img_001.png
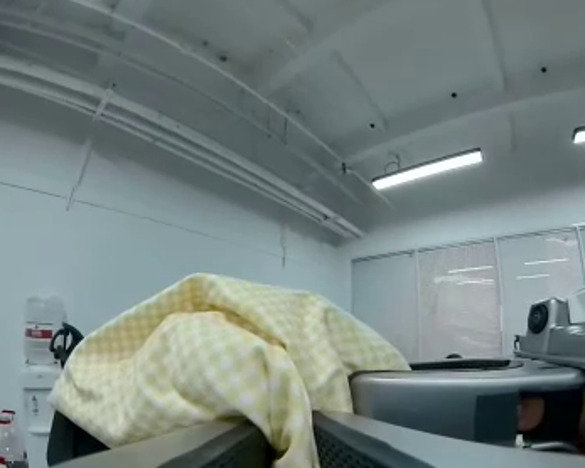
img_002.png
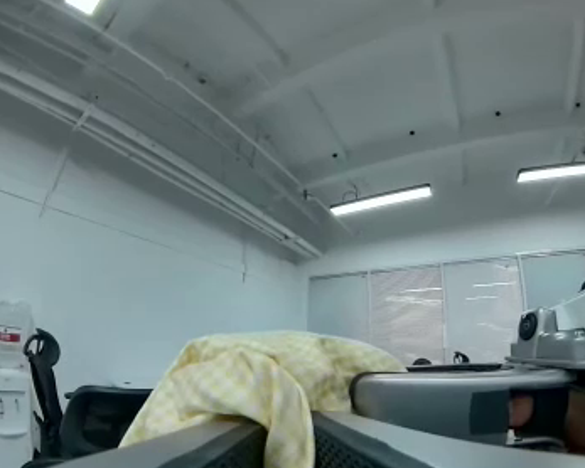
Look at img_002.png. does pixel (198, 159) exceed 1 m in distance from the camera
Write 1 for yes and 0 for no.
1

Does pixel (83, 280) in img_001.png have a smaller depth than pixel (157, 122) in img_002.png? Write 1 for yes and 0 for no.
1

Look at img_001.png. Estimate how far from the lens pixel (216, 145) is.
2.16 m

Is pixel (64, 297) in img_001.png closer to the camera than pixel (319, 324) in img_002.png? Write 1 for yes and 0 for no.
1

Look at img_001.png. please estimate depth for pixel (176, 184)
2.43 m

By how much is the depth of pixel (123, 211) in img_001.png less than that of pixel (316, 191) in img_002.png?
2.14 m

